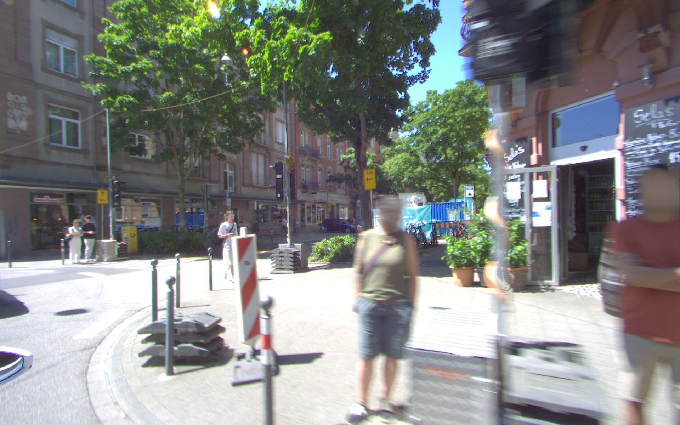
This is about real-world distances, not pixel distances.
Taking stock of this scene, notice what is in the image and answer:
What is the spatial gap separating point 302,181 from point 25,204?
927 inches

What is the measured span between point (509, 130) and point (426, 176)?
28.0 m

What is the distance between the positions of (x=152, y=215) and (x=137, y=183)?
6244 mm

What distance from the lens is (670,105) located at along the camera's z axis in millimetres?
4341

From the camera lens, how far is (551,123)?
6.20 meters

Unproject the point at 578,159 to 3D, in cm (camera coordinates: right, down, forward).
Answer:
(398, -95, 581)

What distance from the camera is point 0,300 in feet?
19.2

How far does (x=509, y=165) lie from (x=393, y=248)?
5.22 metres

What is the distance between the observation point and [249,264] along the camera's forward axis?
385 centimetres

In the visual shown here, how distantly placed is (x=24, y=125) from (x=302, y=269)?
50.6 feet

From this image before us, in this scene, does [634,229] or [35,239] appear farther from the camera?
[35,239]

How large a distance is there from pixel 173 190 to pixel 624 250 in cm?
2453

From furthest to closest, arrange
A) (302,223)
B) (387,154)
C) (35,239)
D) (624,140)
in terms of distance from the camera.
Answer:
(387,154)
(302,223)
(35,239)
(624,140)

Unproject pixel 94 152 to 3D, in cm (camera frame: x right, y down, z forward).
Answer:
(-1318, -344, 1862)

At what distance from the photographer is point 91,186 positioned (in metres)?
17.3

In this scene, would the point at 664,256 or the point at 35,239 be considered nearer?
the point at 664,256

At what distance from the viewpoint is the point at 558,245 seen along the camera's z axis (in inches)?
262

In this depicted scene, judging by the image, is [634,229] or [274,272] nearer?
[634,229]

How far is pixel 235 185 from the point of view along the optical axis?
92.9 ft

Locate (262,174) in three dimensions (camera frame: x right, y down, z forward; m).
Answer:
(-7.02, -3.90, 31.46)

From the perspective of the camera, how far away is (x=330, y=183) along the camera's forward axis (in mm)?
38569

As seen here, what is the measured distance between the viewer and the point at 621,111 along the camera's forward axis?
498 cm

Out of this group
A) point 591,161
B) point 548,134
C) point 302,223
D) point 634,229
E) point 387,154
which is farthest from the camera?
point 387,154
